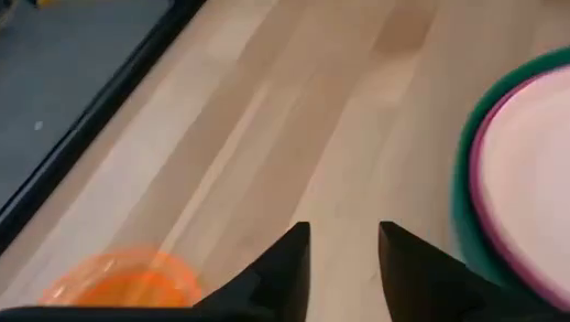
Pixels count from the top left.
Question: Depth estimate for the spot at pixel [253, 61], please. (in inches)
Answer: 15.9 in

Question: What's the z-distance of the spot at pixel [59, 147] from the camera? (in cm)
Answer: 39.1 cm

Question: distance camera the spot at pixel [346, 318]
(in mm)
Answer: 236 mm

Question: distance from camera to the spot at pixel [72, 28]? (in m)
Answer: 2.214 m

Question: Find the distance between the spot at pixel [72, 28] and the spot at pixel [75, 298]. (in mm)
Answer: 2381 mm

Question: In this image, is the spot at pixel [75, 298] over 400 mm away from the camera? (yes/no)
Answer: no

